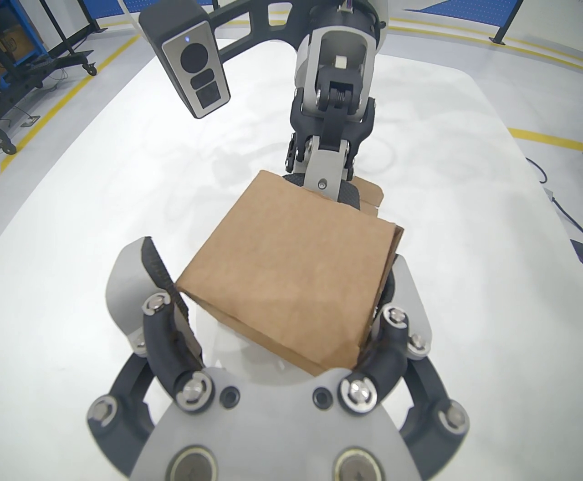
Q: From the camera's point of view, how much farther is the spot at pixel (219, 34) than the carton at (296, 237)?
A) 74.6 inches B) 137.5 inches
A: A
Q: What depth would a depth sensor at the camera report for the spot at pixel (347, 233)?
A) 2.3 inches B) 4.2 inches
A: B
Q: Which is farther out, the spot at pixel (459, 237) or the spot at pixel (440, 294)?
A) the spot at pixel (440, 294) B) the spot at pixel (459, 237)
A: B
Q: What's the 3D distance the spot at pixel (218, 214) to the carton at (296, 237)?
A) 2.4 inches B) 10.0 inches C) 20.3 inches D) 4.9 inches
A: D
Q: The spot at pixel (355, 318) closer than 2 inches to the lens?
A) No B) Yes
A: A
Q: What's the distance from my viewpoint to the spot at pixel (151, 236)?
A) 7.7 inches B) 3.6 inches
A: A
